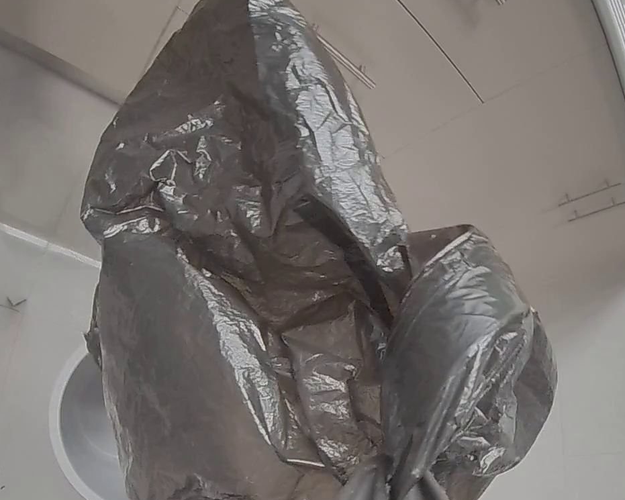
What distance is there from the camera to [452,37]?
0.43 metres

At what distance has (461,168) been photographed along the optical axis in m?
0.66

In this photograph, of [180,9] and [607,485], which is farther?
[607,485]

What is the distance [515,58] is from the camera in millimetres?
427

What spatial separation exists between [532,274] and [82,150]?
1.25 meters

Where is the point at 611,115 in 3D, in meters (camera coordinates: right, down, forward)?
(0.497, -0.252, 0.445)

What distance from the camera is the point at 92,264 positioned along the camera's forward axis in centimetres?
60.1

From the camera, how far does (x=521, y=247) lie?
2.825 ft

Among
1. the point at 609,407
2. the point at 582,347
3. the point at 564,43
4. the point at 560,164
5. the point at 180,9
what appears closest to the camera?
the point at 564,43

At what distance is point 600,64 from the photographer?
381mm

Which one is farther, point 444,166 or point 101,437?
point 444,166

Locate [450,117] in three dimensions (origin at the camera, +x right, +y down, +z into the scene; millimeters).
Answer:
(230, -236, 555)

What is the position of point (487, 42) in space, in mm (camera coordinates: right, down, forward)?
(235, -306, 421)

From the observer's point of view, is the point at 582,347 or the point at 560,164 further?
the point at 582,347

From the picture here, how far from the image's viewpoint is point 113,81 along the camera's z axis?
592 millimetres

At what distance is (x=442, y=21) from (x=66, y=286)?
719mm

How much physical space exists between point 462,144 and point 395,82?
18.2 cm

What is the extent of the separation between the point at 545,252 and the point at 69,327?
1.13 meters

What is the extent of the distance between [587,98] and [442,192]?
357mm

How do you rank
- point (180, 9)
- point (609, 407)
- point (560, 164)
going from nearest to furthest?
point (180, 9)
point (560, 164)
point (609, 407)

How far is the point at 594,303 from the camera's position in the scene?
846 mm

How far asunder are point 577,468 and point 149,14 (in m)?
1.41

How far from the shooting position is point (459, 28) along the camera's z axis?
0.42 m
